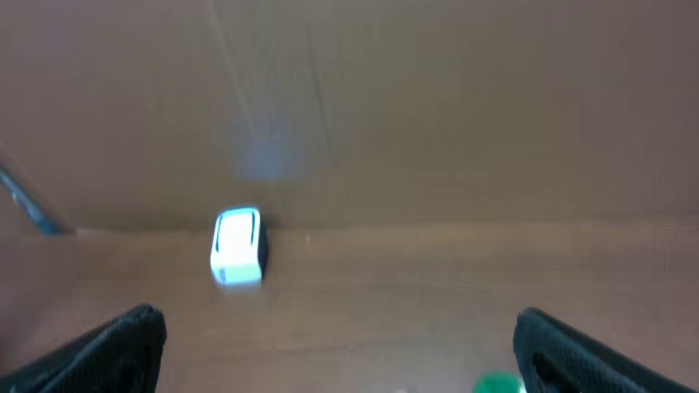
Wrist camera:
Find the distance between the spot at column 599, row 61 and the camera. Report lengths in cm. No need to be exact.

around 49 centimeters

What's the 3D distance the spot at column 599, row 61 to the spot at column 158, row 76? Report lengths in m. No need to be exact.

around 0.70 meters

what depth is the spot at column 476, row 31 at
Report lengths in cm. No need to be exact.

around 50 centimeters

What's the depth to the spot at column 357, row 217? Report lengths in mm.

around 738 millimeters

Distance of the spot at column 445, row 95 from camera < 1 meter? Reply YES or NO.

YES

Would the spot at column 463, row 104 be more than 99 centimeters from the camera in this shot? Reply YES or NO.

NO

